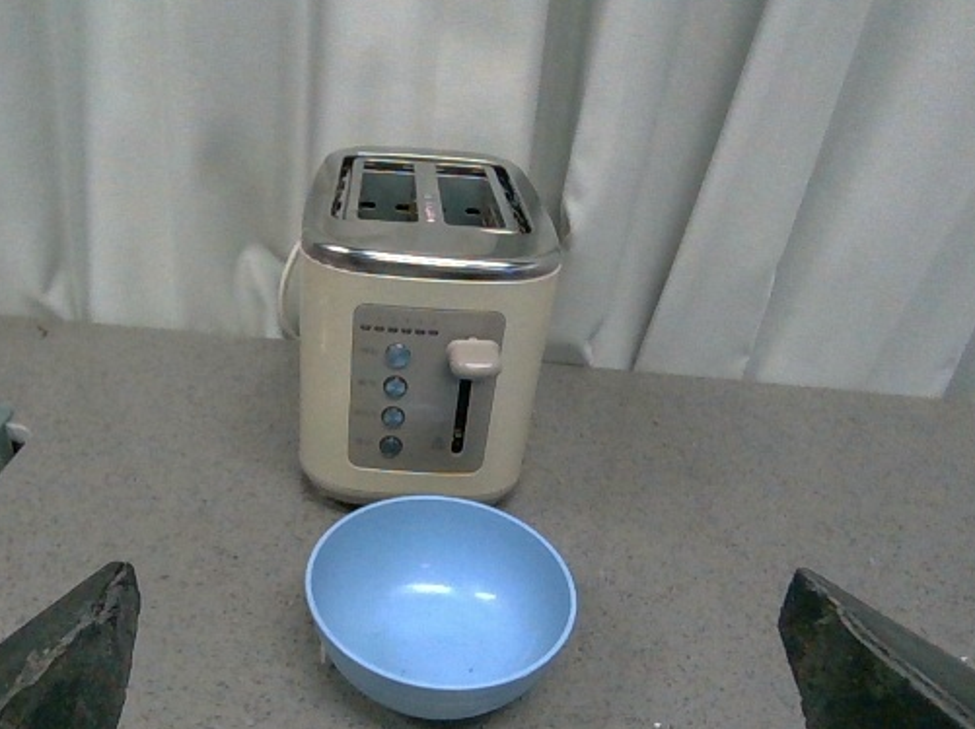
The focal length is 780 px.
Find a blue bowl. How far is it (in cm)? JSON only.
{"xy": [440, 597], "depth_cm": 44.8}
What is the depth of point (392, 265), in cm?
42.0
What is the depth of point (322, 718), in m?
0.38
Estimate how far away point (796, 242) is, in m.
0.65
